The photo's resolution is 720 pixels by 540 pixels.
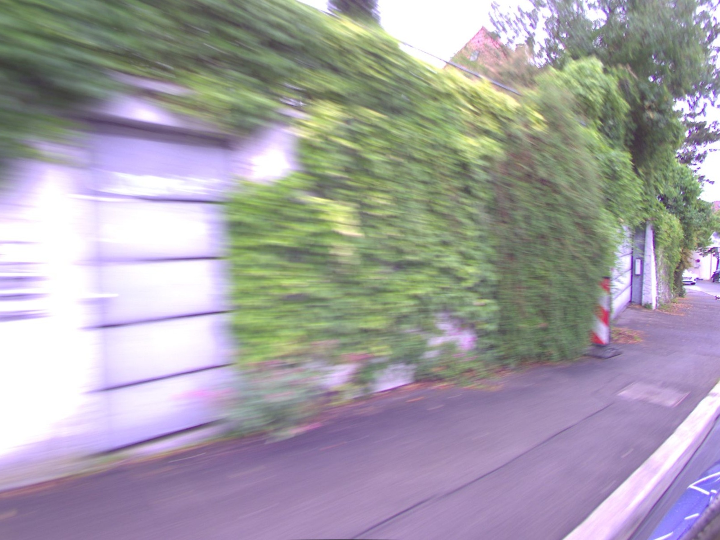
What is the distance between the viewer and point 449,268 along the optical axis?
515 centimetres

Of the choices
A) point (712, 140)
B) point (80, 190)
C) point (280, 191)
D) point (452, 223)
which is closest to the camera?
point (80, 190)

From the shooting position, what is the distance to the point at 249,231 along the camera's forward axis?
11.8 feet

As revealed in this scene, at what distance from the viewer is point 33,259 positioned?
2.61 m

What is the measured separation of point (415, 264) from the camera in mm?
4855

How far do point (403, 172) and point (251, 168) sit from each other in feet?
5.22

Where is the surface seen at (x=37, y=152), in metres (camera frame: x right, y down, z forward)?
(-2.00, -0.70, 2.69)

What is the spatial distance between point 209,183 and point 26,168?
3.84ft

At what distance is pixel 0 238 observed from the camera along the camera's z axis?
2.52 m

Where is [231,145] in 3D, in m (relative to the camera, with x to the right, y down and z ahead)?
(-1.07, -1.00, 3.67)

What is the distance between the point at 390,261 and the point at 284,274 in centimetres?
137

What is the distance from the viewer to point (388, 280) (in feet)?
15.0

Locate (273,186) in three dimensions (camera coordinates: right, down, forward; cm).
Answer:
(-71, -66, 363)

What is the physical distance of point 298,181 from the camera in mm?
3697

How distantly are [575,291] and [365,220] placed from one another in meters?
3.59

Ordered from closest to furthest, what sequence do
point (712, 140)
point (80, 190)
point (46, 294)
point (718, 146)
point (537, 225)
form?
point (46, 294) → point (80, 190) → point (537, 225) → point (718, 146) → point (712, 140)

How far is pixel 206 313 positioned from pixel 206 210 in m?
0.77

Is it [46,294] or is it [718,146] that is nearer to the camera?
[46,294]

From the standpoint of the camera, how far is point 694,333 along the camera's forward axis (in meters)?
9.61

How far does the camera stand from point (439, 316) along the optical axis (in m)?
5.27

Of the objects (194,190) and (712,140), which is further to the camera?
(712,140)

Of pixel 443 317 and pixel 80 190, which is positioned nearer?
pixel 80 190

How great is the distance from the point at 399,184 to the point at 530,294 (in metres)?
2.64
